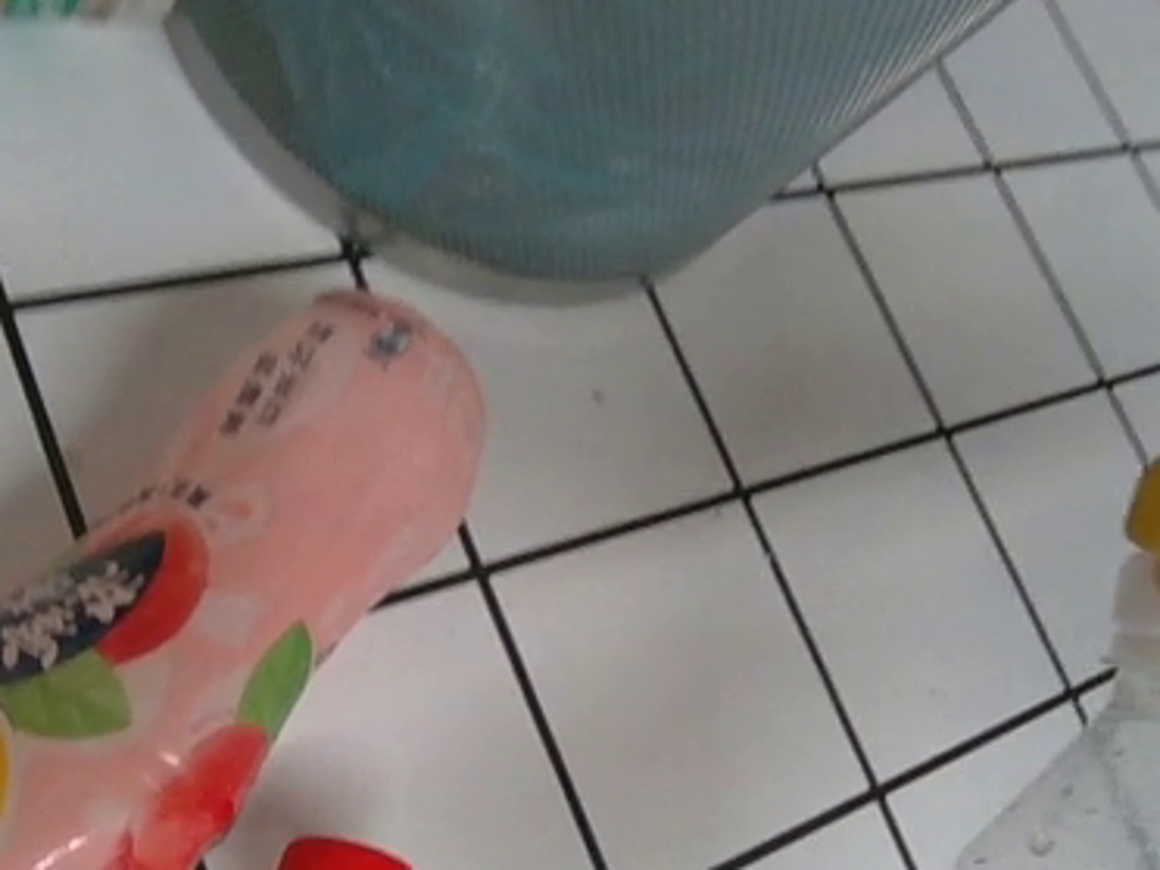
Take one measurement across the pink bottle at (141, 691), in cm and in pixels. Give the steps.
Physical size ≈ 5.9 cm
Edge pixels: (11, 596), (255, 774)
Size in pixels = √((255 − 11)² + (774 − 596)²) = 302 px
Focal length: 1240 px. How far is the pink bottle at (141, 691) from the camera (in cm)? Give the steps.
Distance from the camera = focal length × physical size ÷ size in pixels = 1240 × 5.9 ÷ 302 = 24.2 cm
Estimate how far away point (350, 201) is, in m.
0.344
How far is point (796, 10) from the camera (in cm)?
26.3
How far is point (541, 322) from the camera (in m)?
0.377
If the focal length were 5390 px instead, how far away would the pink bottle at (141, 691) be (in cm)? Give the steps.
Distance from the camera = focal length × physical size ÷ size in pixels = 5390 × 5.9 ÷ 302 = 105.3 cm
